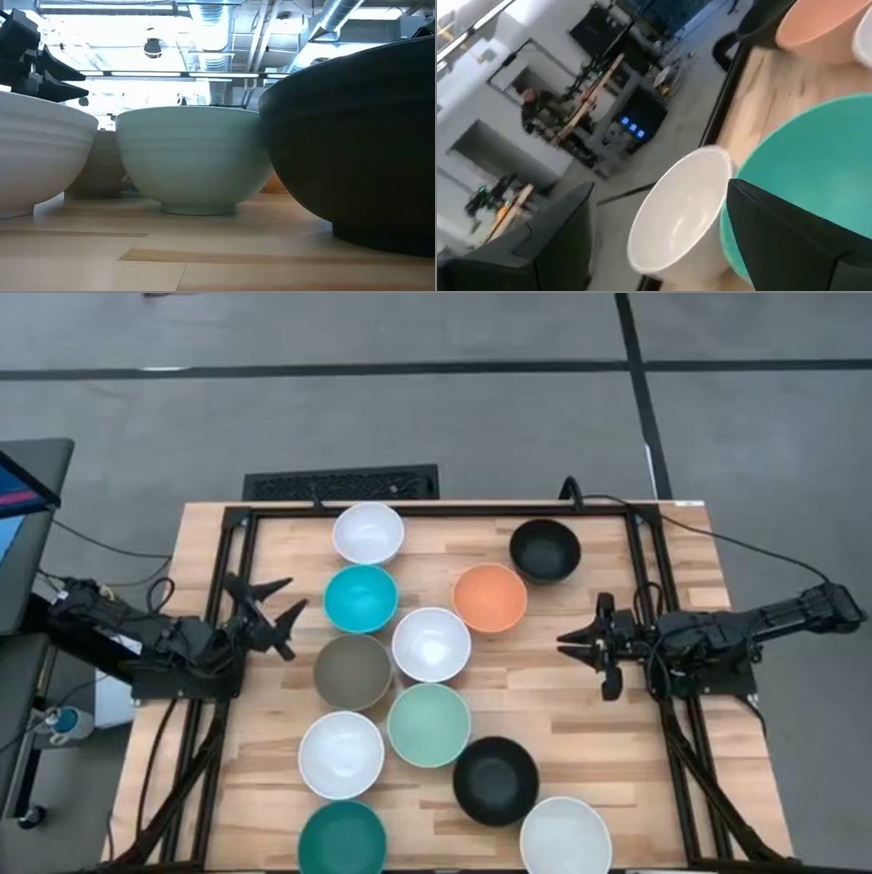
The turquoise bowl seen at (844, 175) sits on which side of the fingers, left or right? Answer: That's right.
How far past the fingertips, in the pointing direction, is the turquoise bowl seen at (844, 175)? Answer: The turquoise bowl seen at (844, 175): 13.0 cm.
